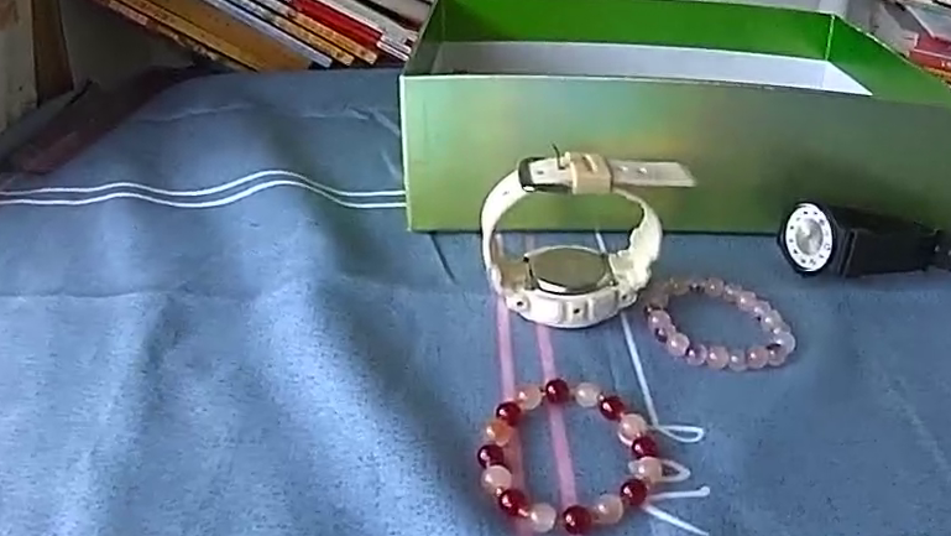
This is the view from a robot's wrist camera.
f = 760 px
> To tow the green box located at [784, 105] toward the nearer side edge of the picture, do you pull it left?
No.
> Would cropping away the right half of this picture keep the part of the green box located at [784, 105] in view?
No.
